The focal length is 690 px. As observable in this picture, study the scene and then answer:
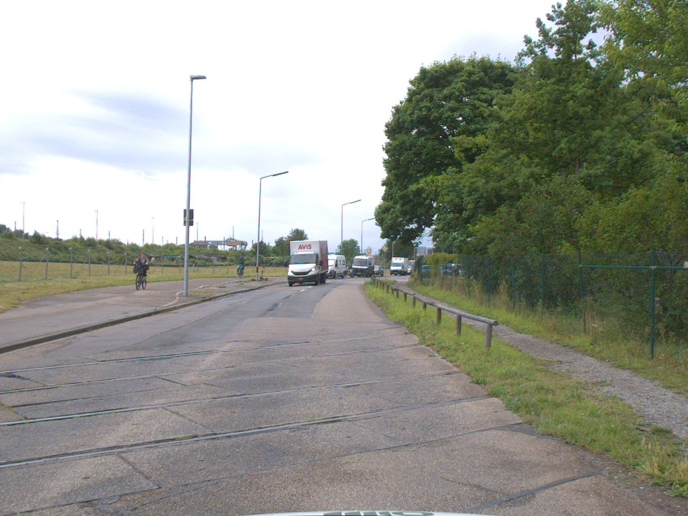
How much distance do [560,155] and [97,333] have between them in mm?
20328

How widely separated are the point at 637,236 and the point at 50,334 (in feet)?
41.6

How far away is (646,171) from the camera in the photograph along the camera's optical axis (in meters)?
23.1

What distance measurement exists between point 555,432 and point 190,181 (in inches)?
951

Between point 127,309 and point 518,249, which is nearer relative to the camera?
point 127,309

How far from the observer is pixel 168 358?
36.1 feet

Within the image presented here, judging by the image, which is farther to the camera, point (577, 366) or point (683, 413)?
point (577, 366)

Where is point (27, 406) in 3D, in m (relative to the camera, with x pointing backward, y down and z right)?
(-7.28, 1.49, -3.32)

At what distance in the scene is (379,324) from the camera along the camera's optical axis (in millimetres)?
17389

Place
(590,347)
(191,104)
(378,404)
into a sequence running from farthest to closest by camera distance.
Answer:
(191,104)
(590,347)
(378,404)

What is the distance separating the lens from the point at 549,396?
25.0 ft

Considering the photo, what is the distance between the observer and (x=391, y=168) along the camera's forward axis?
43.8 m

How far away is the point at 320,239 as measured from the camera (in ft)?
160

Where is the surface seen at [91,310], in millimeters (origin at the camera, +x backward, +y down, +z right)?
(-19539, 1403, -7108)

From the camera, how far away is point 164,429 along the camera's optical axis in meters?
6.40

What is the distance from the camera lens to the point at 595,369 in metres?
10.4

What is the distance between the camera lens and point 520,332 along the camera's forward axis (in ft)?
52.8

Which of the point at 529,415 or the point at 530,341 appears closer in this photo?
the point at 529,415

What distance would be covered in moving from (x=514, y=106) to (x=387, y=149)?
18.1 meters

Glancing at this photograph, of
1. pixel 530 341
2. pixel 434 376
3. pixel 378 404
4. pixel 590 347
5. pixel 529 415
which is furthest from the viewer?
pixel 530 341

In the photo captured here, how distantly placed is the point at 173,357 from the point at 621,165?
681 inches

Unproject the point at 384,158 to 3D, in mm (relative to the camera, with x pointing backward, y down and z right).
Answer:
(-51037, -7020, 2978)

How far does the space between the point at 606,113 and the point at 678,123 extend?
1531 centimetres
